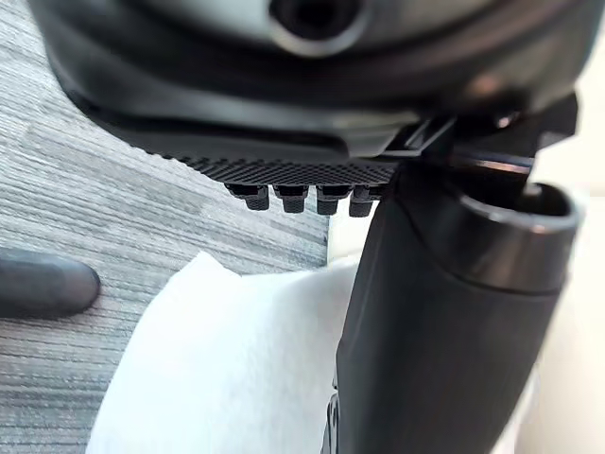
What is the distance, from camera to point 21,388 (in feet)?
1.035

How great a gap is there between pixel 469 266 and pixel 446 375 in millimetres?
22

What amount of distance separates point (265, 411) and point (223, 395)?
0.036 m

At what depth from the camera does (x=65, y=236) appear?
0.379 metres

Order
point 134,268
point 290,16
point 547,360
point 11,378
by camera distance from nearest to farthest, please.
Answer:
point 290,16 < point 547,360 < point 11,378 < point 134,268

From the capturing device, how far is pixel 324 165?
0.068 metres

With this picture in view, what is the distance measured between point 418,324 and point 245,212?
1.685 ft

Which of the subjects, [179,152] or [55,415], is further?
[55,415]

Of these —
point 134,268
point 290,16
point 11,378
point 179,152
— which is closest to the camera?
point 290,16

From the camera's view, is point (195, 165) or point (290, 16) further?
point (195, 165)

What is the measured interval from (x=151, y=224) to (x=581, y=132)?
0.515 metres

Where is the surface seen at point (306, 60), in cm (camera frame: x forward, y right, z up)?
(4.3, -0.1, 2.8)

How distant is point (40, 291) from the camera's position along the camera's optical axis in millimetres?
332

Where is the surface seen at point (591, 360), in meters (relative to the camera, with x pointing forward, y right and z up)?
(0.153, 0.154, -0.066)

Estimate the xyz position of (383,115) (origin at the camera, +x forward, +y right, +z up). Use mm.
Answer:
(51, 13, 23)

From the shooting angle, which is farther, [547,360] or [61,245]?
[61,245]

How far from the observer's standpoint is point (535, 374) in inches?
6.51

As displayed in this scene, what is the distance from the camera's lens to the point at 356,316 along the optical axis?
0.237ft

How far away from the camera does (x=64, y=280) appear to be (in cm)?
35.4

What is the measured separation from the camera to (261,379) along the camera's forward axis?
152mm

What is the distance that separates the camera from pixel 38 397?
0.322 metres

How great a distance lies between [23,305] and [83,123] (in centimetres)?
27.5

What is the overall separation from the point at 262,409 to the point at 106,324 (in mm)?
346
